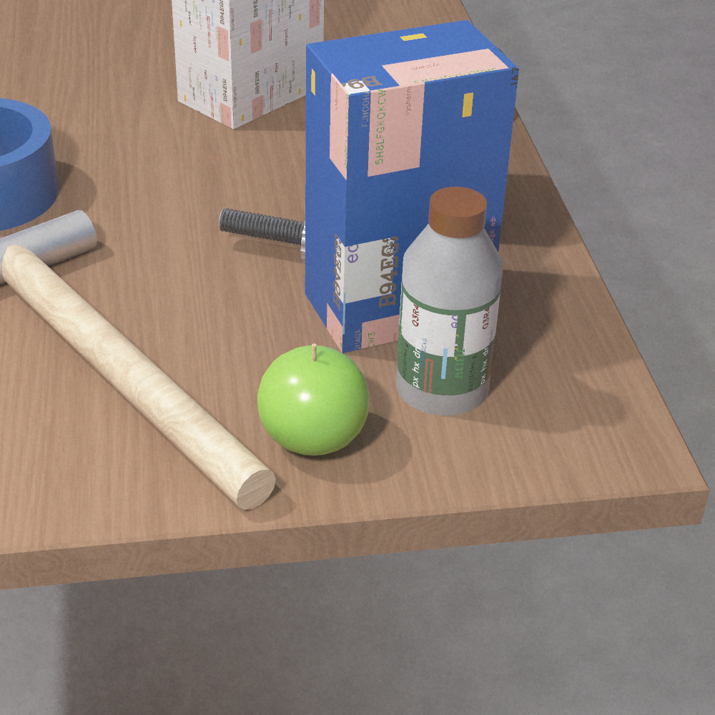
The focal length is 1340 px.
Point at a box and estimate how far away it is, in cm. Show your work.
Position in the image: (393, 159)
Opposite edges: (305, 186), (505, 186)
Size in pixels = 505 - 305 = 200 px
Physical size ≈ 11.7 cm
Distance = focal length · physical size / size in pixels = 1340 · 11.7 / 200 = 78.4 cm
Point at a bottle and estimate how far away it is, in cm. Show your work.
Position in the image: (449, 307)
Opposite edges: (439, 415), (460, 186)
Size in pixels = √((460 - 439)² + (415 - 186)²) = 230 px
Physical size ≈ 13.2 cm
Distance = focal length · physical size / size in pixels = 1340 · 13.2 / 230 = 76.9 cm
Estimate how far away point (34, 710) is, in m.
1.387
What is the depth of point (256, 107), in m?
1.018
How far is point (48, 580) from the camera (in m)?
0.688
